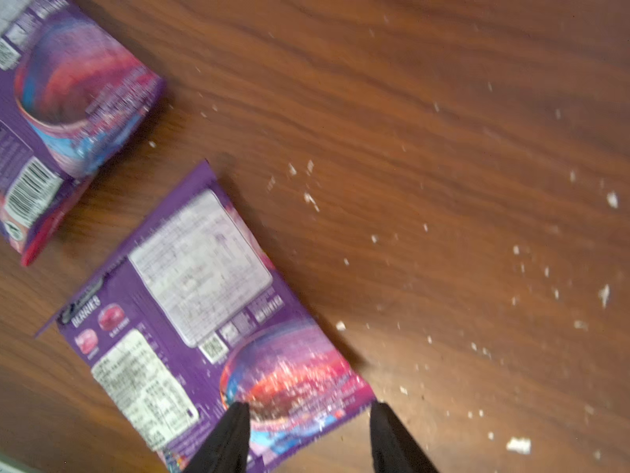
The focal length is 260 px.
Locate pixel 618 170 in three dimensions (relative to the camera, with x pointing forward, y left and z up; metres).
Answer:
(0.153, -0.165, 0.034)

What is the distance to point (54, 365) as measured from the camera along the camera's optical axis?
0.533 ft

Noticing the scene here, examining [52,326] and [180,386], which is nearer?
[180,386]

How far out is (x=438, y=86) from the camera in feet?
0.515

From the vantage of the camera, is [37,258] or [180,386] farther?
[37,258]

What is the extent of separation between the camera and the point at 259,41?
0.160 m

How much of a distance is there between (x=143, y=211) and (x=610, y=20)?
278 millimetres

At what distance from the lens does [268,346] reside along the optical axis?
13.8 cm

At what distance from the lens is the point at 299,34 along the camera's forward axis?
0.160 m

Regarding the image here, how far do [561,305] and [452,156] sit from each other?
0.329 feet

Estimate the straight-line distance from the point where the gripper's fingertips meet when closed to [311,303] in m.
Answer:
0.070

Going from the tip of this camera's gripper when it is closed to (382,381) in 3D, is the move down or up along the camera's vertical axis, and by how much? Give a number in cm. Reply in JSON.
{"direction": "down", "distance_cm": 2.5}

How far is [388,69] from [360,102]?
0.023 meters

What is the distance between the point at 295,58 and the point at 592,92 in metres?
0.162

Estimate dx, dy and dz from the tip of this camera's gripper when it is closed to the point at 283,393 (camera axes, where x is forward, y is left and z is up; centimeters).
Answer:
(4.7, 1.4, -2.2)

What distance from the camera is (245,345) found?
13.7 centimetres

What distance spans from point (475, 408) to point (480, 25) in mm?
202

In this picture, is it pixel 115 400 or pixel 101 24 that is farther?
pixel 101 24

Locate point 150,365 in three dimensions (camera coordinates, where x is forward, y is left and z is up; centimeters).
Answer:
(14.0, 9.2, -6.7)

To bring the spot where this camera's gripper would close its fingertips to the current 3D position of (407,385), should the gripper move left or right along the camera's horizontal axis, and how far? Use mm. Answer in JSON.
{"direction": "right", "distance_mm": 58}

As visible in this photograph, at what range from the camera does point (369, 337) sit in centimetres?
15.7

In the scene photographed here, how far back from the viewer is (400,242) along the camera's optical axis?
15.7 cm

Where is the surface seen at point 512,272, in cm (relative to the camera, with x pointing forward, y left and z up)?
(15.4, -11.2, -2.0)

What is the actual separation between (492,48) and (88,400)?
314 mm

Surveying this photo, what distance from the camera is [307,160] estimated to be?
159 mm
